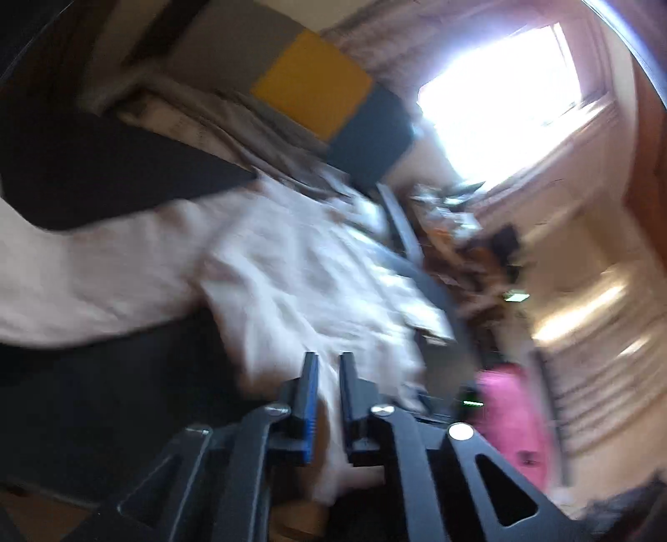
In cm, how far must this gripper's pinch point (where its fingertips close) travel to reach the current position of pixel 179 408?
18.6

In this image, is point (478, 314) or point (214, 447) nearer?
point (214, 447)

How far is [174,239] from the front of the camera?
0.910 feet

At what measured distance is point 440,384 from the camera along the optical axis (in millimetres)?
608

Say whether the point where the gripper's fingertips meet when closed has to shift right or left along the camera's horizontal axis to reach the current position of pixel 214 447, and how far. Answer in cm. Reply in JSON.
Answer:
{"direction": "left", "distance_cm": 3.4}

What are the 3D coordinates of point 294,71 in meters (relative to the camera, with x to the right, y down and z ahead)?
(-0.118, -0.777, 0.665)

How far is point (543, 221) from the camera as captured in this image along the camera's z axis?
2068 mm

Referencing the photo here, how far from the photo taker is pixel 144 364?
20.2 cm

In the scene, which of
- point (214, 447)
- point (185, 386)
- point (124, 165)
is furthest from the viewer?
point (124, 165)

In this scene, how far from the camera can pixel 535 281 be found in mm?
2301

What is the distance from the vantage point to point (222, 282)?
27.9cm

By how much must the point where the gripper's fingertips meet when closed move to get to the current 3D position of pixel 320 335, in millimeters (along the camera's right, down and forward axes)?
(-10, 29, 225)

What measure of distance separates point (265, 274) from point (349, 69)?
2.995 feet

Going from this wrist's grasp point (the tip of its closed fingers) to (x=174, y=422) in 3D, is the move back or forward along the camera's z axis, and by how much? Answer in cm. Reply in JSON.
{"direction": "forward", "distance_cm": 6.5}

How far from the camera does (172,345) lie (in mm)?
233

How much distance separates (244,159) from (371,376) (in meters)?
0.650

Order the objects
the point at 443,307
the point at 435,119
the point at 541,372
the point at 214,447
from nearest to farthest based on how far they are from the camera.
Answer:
1. the point at 214,447
2. the point at 443,307
3. the point at 435,119
4. the point at 541,372

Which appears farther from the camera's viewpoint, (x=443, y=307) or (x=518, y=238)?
(x=518, y=238)

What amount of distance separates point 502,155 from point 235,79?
5.884 ft

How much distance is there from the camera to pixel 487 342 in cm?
252.6

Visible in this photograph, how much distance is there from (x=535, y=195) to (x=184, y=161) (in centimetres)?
229.6

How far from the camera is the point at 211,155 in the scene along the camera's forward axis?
0.412 meters

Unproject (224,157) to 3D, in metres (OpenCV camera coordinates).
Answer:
(-0.280, -0.361, 0.596)

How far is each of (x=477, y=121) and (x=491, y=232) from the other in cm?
122.1

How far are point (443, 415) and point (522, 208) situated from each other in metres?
2.328

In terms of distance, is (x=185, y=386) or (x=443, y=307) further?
(x=443, y=307)

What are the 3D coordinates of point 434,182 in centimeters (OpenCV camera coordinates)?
(72.9, -73.3, 153.7)
